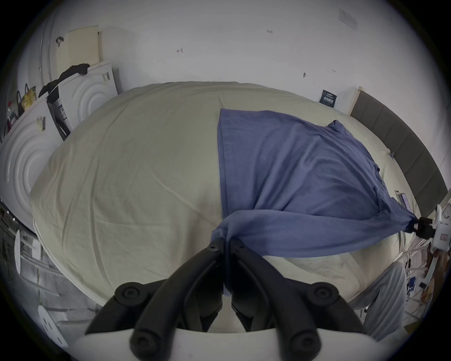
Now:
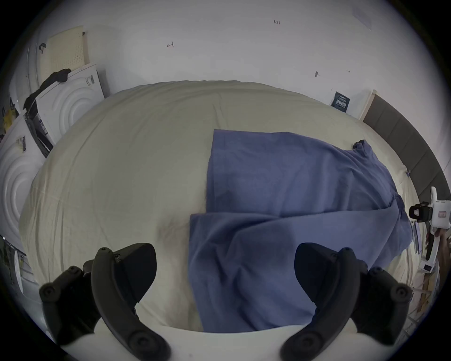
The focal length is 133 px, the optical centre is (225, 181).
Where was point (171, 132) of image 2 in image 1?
[192, 111]
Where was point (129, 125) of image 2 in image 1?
[156, 108]
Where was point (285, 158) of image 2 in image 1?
[267, 124]
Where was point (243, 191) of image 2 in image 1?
[240, 136]
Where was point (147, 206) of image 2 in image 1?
[181, 143]
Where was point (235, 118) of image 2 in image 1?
[234, 105]
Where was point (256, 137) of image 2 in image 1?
[248, 114]
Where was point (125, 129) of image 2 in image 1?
[153, 110]
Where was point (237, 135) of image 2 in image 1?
[236, 112]
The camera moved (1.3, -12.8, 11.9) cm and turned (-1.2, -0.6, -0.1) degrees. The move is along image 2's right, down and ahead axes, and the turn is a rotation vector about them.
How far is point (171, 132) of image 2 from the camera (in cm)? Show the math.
Same point in image 1: (192, 111)
Lens distortion: too large to triangulate
Depth by eye ≈ 26.8 cm
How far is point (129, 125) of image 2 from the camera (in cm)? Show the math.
Same point in image 1: (156, 108)
Lens distortion: too large to triangulate
Depth by eye ≈ 29.4 cm
